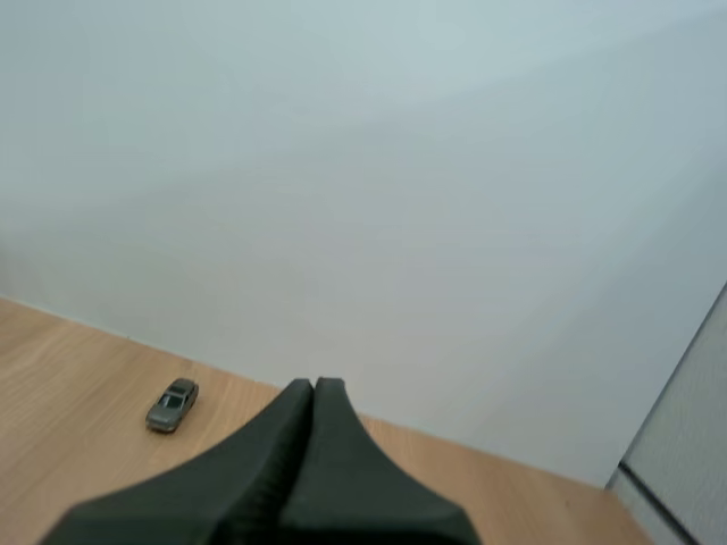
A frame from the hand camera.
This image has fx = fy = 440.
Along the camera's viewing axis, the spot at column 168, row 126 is 16.6 in out.
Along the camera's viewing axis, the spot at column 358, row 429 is 3.4 in out.
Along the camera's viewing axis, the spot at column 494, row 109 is 16.9 in out.
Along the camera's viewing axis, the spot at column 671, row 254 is 18.8 in out.
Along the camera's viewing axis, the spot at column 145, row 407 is 15.4 in out.
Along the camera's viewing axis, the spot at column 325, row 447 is 3.0 in out.
